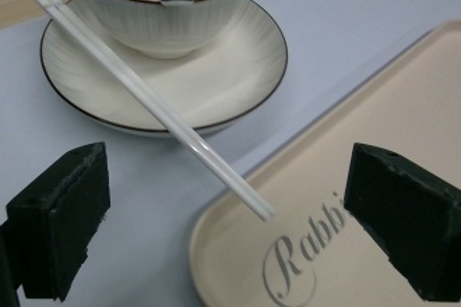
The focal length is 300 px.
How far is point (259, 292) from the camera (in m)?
0.161
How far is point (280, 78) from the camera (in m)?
0.214
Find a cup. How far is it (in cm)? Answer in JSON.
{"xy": [165, 10], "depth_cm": 17.9}
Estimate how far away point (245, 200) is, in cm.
18.2
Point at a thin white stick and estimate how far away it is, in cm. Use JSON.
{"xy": [53, 6], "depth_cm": 22.9}
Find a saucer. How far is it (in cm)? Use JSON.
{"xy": [217, 83], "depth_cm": 23.7}
